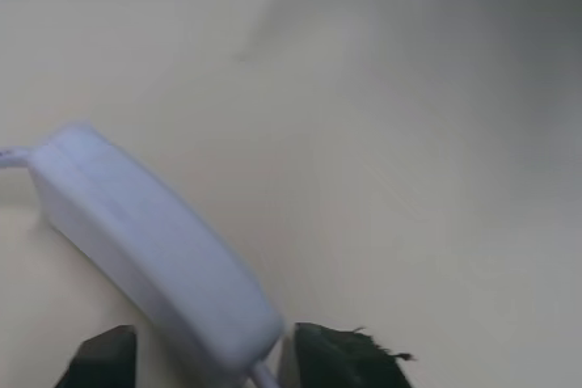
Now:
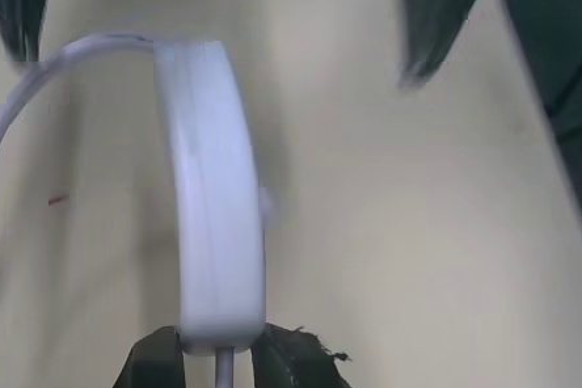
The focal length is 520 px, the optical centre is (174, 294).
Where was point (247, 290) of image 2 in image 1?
moved
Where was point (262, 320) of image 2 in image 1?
moved
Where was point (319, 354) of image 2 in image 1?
on the gripper
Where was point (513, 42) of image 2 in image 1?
out of view
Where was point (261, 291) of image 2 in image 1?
moved
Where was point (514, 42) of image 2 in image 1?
out of view
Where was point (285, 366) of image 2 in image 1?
on the gripper
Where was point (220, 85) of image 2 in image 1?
moved
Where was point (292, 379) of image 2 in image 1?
on the gripper
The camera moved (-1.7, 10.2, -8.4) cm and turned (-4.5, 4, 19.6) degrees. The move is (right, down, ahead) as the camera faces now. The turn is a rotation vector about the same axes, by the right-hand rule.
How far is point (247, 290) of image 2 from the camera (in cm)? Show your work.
In image 1: it moved, so can't triangulate
Depth by eye ≈ 7.5 cm
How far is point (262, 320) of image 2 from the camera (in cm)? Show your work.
In image 1: it moved, so can't triangulate
Depth by eye ≈ 7.7 cm
